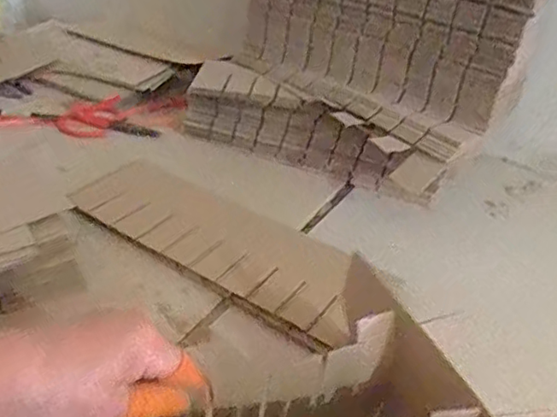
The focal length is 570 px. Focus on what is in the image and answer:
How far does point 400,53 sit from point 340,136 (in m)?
0.124

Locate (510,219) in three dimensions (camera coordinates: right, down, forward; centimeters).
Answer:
(28.4, 1.3, 70.0)

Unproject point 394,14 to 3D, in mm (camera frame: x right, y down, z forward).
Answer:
(139, -234, 687)

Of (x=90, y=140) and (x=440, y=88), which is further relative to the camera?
(x=90, y=140)

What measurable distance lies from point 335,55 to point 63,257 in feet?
1.360

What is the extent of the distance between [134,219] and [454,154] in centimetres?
36.1

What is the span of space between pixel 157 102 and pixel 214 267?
0.373 metres

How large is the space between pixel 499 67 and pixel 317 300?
0.333m

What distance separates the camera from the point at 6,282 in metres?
0.509

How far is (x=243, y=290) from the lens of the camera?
55.5cm

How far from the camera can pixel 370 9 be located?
69.8 centimetres

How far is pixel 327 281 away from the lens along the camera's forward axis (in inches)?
22.66

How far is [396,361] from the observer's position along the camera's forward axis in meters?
0.404

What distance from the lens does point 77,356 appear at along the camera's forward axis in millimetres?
289

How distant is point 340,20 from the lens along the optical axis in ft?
2.354

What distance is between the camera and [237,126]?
2.562ft

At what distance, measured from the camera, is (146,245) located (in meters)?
0.593

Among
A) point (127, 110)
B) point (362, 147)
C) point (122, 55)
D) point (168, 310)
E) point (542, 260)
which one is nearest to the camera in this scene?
point (168, 310)

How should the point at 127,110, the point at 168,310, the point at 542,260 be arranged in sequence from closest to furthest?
the point at 168,310 < the point at 542,260 < the point at 127,110

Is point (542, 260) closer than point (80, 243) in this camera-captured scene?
No

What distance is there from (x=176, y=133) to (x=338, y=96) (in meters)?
0.241

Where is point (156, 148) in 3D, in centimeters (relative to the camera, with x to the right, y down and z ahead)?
(-16.7, -8.3, 78.3)

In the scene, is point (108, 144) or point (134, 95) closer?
point (108, 144)
